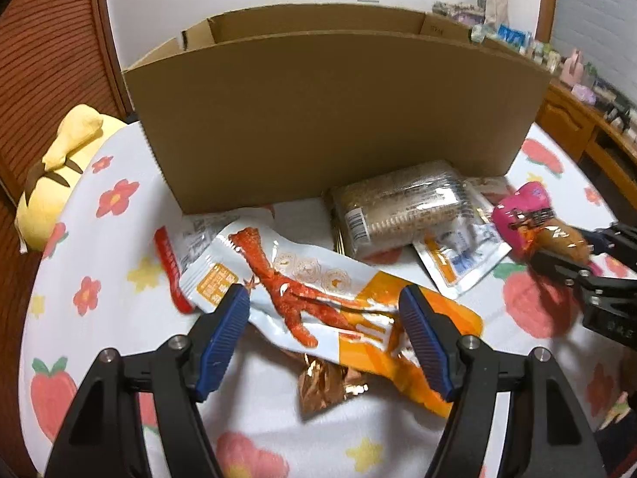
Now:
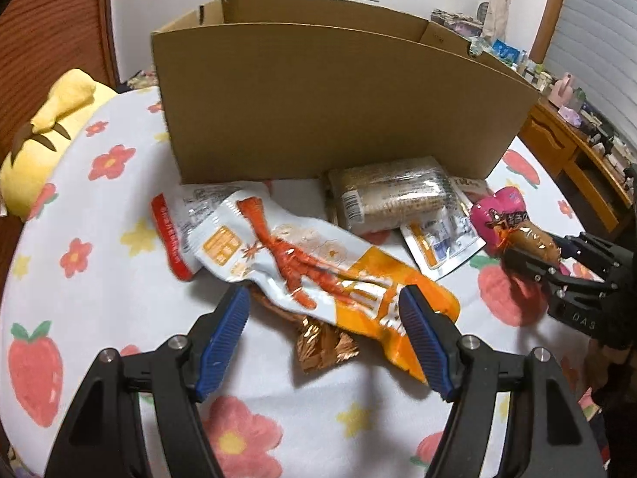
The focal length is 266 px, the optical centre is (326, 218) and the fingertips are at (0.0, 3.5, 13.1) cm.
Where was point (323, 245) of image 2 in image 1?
[324, 275]
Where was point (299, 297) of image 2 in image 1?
[299, 335]
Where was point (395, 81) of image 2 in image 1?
[393, 82]
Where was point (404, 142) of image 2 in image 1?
[412, 146]
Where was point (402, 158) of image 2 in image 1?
[409, 165]
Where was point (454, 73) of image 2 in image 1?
[458, 65]
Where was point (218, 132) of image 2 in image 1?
[209, 162]
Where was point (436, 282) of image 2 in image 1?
[456, 301]
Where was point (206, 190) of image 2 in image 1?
[205, 221]
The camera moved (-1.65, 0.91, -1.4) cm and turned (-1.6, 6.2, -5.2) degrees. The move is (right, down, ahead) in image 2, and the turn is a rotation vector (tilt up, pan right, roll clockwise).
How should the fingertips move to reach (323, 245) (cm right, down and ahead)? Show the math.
Same point in image 1: (324, 275)
Lens distortion: small
Corrected for the turn = (324, 275) rotated by (1.6, -6.2, 5.2) degrees = (290, 266)
Disparity in x = 290 − 323 = -33 px
Pixels from centre = 290 − 326 = -36 px
Depth = (focal length × move right − pixels from centre × move ahead) ÷ disparity = (266 × (-1.65) − (-36) × (-1.4)) ÷ (-33) = (-438.9 − 50.4) ÷ (-33) = -489.3 ÷ (-33) = 14.8 cm
Right of the camera = (x − centre x) × depth ÷ focal length = (323 − 326) × 14.8 ÷ 266 = -0.2 cm
Down from the camera = (y − centre y) × depth ÷ focal length = (245 − 218) × 14.8 ÷ 266 = 1.5 cm
Offset = (right, down, depth) − fingertips = (-0.2, 1.5, 14.8) − (0.0, 3.5, 13.1) = (-0.2, -2.0, 1.7) cm
Is that point where the fingertips would close? no
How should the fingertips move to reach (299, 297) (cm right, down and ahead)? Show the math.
Same point in image 1: (299, 335)
Lens distortion: small
Corrected for the turn = (299, 335) rotated by (1.6, -6.2, 5.2) degrees = (260, 324)
Disparity in x = 260 − 299 = -39 px
Pixels from centre = 260 − 326 = -66 px
Depth = (focal length × move right − pixels from centre × move ahead) ÷ disparity = (266 × (-1.65) − (-66) × (-1.4)) ÷ (-39) = (-438.9 − 92.4) ÷ (-39) = -531.3 ÷ (-39) = 13.6 cm
Right of the camera ≈ -1.4 cm
Down from the camera ≈ 4.2 cm
Offset = (right, down, depth) − fingertips = (-1.4, 4.2, 13.6) − (0.0, 3.5, 13.1) = (-1.4, 0.7, 0.5) cm
Is that point where the fingertips would close? yes
